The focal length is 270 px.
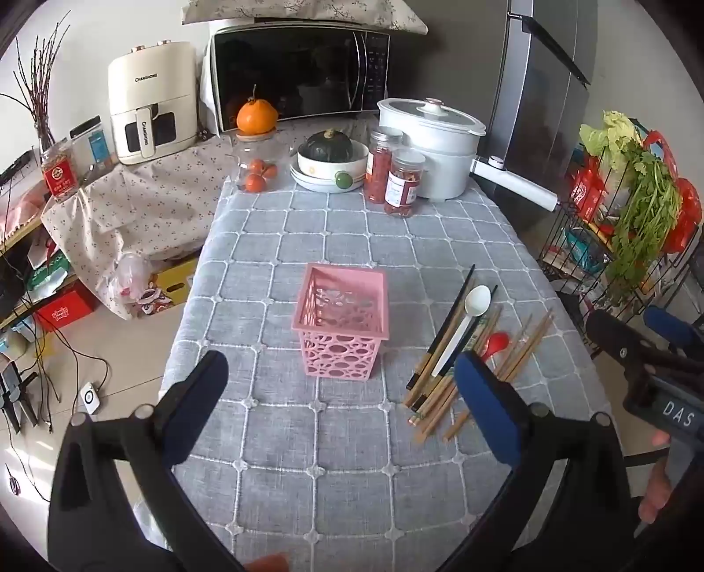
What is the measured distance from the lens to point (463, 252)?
16.64 inches

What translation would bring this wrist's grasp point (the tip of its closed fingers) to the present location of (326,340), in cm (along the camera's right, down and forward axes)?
(-1.1, 1.8, 8.8)

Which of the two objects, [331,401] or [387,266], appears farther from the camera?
[387,266]

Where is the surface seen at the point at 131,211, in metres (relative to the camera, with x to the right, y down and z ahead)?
(-0.501, -0.158, 0.494)

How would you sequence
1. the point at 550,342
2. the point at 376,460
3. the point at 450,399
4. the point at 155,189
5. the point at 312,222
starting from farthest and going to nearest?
the point at 155,189, the point at 312,222, the point at 550,342, the point at 450,399, the point at 376,460

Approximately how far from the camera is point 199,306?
326mm

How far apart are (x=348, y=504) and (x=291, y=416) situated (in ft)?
0.348

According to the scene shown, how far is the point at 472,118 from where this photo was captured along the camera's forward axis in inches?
18.29

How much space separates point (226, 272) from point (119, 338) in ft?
1.861

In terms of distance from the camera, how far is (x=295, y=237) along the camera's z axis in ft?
1.408

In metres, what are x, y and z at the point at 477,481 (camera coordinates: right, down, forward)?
(0.135, 0.201, 0.184)

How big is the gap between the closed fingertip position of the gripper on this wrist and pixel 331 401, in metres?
0.154

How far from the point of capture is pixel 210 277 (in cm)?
36.1

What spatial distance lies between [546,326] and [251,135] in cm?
60.3

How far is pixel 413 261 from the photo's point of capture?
0.405m

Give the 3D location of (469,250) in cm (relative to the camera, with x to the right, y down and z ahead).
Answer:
(22.4, -4.7, 42.8)

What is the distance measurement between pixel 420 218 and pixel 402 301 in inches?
8.11

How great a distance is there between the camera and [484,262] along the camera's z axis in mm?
410

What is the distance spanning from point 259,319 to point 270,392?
97mm

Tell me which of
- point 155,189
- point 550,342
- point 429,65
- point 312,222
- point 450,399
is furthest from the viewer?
point 429,65

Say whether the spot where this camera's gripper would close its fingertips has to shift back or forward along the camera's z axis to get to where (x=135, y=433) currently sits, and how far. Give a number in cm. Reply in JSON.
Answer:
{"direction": "back", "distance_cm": 8.1}

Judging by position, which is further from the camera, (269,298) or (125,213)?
(125,213)

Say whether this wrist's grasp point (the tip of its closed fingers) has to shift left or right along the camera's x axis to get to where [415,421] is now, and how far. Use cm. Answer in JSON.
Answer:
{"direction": "right", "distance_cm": 7.6}

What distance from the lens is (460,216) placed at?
496 millimetres

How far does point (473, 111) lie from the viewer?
0.575 m

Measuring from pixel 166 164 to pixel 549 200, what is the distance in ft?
2.763

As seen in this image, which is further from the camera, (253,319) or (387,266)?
(387,266)
